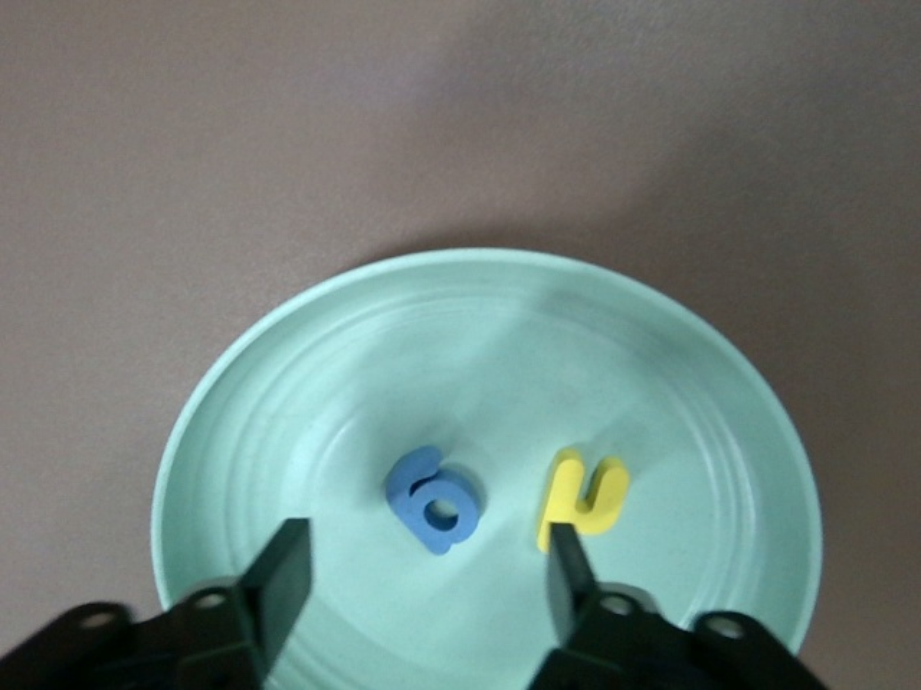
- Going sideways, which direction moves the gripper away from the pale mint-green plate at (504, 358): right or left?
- Left
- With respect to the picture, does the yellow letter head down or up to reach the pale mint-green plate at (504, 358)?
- Up
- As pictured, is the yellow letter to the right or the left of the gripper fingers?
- Right
